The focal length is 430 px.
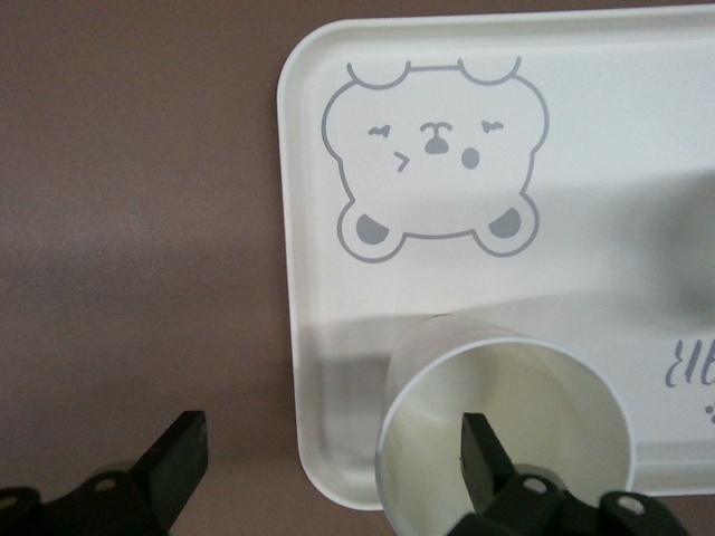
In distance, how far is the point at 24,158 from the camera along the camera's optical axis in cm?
20.1

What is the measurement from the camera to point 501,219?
0.20 metres

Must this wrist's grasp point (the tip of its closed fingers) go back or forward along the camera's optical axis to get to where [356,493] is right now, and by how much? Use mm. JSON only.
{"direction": "forward", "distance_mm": 44}

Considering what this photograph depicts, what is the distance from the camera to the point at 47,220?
0.20 m

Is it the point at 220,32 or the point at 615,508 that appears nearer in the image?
the point at 615,508

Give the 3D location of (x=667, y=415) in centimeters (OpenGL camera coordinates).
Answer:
(15.1, -7.0, -21.1)

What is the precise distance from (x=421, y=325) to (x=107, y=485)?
135 millimetres

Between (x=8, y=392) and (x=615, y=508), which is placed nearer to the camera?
(x=615, y=508)

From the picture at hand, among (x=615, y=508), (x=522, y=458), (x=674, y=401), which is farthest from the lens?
(x=674, y=401)

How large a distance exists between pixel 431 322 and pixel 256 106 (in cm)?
12.8

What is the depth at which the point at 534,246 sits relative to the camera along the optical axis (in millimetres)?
203

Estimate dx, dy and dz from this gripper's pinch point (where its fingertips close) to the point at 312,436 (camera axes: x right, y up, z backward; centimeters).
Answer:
(-1.3, -1.6, -4.4)

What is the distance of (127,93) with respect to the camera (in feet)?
0.65

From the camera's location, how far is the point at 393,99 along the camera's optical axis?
196 mm

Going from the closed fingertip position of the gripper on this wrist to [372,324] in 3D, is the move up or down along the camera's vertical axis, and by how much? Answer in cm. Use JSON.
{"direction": "up", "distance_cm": 3.8}

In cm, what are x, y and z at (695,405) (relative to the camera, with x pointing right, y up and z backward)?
(16.4, -6.5, -21.1)

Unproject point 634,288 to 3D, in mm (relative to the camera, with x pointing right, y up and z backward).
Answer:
(130, -8, -205)

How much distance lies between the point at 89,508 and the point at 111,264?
135mm

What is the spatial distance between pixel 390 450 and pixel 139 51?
20.3 cm

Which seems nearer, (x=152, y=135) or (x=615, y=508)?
(x=615, y=508)

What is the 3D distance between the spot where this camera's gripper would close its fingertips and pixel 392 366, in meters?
0.04

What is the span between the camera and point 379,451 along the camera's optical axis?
128 mm

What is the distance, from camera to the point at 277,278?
0.21 metres

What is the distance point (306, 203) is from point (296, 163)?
19 mm

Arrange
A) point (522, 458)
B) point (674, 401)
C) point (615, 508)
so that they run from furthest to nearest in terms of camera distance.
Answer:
point (674, 401) > point (522, 458) > point (615, 508)

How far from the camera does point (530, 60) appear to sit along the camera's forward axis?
0.19 meters

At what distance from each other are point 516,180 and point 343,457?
0.510 feet
